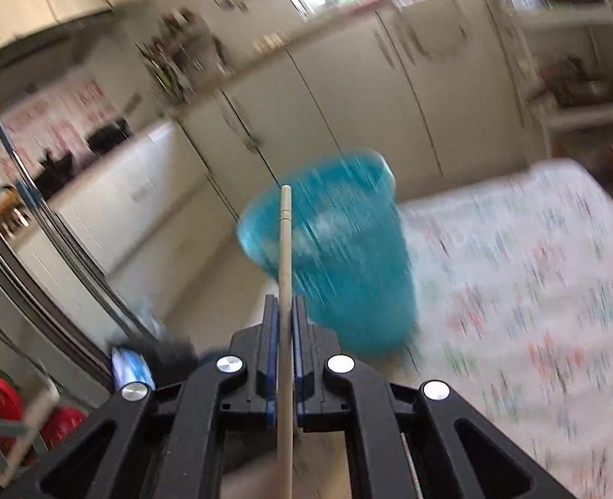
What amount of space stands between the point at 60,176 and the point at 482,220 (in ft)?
4.935

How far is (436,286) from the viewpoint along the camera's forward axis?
11.75 inches

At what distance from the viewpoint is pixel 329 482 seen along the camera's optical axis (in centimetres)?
18.7

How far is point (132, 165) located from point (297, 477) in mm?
1288

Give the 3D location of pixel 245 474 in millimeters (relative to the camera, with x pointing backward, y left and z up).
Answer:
(-216, 50, -204)

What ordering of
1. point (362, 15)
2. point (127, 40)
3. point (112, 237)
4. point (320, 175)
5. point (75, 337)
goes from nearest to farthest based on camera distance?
point (320, 175) < point (75, 337) < point (362, 15) < point (112, 237) < point (127, 40)

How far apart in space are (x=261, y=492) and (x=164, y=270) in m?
1.221

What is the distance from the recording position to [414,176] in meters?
1.122

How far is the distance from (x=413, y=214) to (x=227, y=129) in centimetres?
112.1

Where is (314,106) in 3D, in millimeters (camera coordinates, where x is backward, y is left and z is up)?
(-1066, -36, 540)

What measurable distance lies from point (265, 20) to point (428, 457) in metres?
1.806

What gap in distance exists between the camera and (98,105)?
1.420 m

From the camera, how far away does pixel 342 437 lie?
0.717 ft

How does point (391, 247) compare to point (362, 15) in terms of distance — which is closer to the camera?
point (391, 247)

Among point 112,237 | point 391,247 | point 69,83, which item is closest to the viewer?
point 391,247

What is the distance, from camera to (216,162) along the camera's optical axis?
143.5 centimetres

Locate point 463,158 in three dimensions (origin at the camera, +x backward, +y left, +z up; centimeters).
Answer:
(-98.1, -58.6, 32.4)

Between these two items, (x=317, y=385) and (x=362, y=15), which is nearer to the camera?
(x=317, y=385)

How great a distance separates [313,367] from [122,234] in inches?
48.88

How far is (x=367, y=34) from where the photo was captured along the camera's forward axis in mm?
806

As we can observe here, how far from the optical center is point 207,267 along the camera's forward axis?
1.485m

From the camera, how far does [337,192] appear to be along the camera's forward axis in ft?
0.927

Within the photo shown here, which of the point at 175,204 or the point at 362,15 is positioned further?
the point at 175,204
